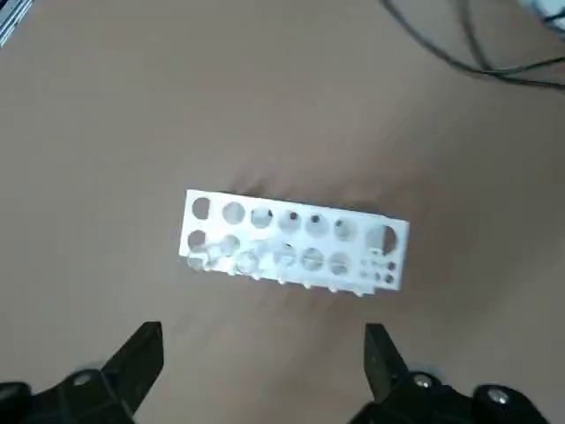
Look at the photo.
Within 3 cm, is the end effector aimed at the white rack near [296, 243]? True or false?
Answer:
True
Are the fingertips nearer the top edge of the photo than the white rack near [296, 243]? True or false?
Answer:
False.
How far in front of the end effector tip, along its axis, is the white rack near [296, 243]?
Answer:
18.9 cm from the fingertips.
